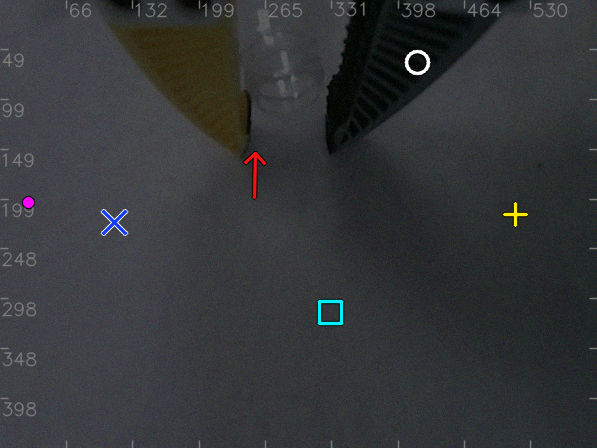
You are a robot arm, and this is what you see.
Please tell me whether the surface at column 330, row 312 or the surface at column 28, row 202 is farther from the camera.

the surface at column 28, row 202

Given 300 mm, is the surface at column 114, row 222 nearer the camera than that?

yep

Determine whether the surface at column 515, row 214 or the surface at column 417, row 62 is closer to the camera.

the surface at column 417, row 62

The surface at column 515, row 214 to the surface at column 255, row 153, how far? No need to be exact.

77 mm

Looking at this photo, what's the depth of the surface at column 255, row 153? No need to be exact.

131 mm

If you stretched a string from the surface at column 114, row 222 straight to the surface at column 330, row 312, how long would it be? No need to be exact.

70 mm

